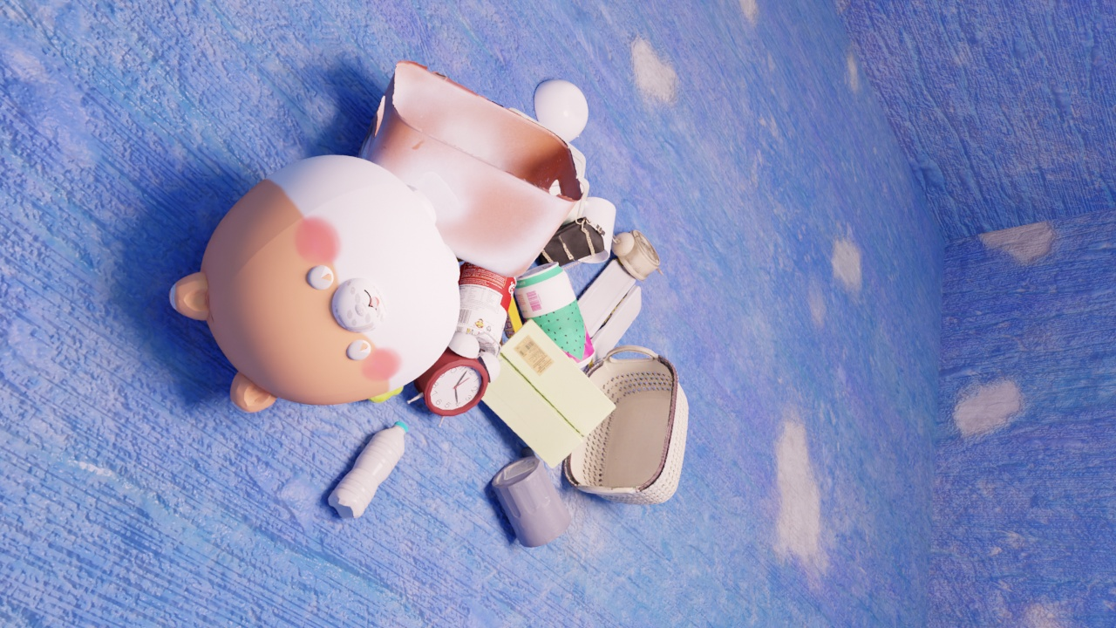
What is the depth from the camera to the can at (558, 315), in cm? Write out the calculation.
Edge pixels: (544, 264), (581, 367)
Actual size parallel to the image plane ≈ 17.4 cm
Size in the image = √((581 − 544)² + (367 − 264)²) = 109 px
Focal length ≈ 800 px
Distance = focal length × actual size ÷ size in the image = 800 × 17.4 ÷ 109 = 127.7 cm
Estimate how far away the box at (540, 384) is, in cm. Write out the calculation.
Edge pixels: (503, 344), (591, 432)
Actual size parallel to the image plane ≈ 18.2 cm
Size in the image = √((591 − 503)² + (432 − 344)²) = 124 px
Distance = focal length × actual size ÷ size in the image = 800 × 18.2 ÷ 124 = 117.4 cm
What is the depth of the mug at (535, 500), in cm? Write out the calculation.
Edge pixels: (511, 462), (551, 541)
Actual size parallel to the image plane ≈ 13.1 cm
Size in the image = √((551 − 511)² + (541 − 462)²) = 89 px
Distance = focal length × actual size ÷ size in the image = 800 × 13.1 ÷ 89 = 117.8 cm
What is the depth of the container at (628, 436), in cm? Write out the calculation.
Edge pixels: (627, 345), (627, 503)
Actual size parallel to the image plane ≈ 26.0 cm
Size in the image = 503 − 345 = 158 px
Distance = focal length × actual size ÷ size in the image = 800 × 26.0 ÷ 158 = 131.6 cm
